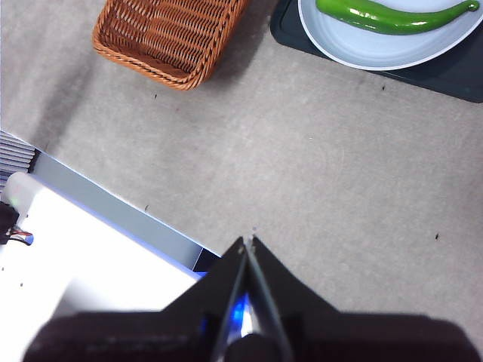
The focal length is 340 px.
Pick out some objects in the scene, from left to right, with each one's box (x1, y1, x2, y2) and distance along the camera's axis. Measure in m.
- brown wicker basket: [93, 0, 249, 90]; 0.470 m
- black tray: [270, 0, 483, 103]; 0.350 m
- white plate: [298, 0, 483, 71]; 0.392 m
- green chili pepper: [315, 0, 479, 35]; 0.363 m

